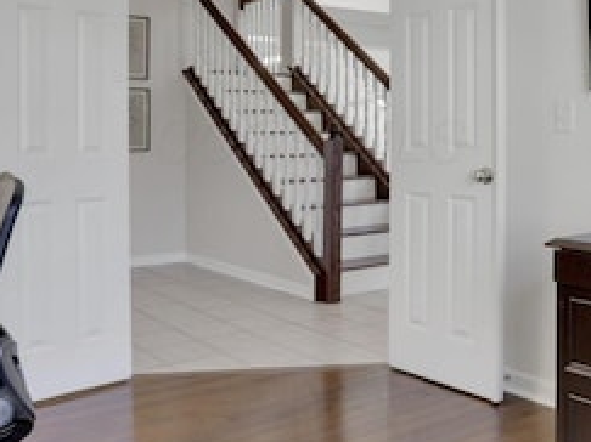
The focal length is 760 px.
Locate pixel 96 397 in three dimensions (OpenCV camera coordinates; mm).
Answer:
(-828, 719, 3284)

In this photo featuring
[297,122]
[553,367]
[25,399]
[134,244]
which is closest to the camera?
[25,399]

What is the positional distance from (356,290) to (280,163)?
1.10 m

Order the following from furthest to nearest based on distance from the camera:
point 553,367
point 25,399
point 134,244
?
1. point 134,244
2. point 553,367
3. point 25,399

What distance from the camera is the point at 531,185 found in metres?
3.14

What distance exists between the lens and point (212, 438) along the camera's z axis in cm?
284

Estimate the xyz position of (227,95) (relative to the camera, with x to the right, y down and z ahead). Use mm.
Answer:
(-560, -1049, 6223)

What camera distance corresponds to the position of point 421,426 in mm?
2936

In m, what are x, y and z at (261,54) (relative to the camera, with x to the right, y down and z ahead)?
(-0.31, -1.51, 6.74)

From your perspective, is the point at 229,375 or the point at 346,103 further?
the point at 346,103

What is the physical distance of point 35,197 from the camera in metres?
3.15

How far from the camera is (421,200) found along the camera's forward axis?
3.39 m

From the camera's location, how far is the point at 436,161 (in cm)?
329

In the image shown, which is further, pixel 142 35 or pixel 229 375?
pixel 142 35

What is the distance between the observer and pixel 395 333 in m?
3.56

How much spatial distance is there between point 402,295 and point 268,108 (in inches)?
106

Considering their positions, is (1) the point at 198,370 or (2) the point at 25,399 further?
(1) the point at 198,370

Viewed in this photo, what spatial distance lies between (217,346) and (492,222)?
5.46 feet

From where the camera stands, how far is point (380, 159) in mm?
5997

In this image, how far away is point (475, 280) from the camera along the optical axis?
3165 millimetres

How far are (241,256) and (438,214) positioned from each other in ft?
9.13

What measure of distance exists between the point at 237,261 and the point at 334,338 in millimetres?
1946

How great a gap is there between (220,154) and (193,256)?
949 mm
